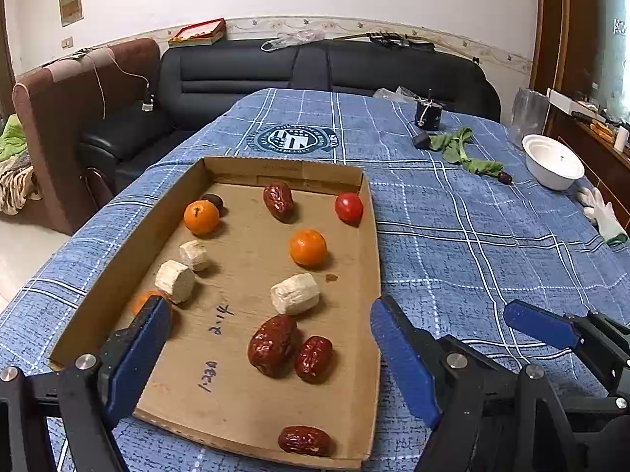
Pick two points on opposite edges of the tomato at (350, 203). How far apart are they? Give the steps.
Real size ≈ 3.1 cm
Endpoints: (344, 221), (354, 193)
Size in pixels = √((354 − 344)² + (221 − 193)²) = 30 px
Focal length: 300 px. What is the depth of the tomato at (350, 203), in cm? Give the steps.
Depth = focal length × real size ÷ size in pixels = 300 × 3.1 ÷ 30 = 31.0 cm
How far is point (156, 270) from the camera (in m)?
0.26
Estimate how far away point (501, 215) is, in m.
0.32
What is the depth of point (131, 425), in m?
0.14
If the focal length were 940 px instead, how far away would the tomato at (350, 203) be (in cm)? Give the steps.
Depth = focal length × real size ÷ size in pixels = 940 × 3.1 ÷ 30 = 97.1 cm
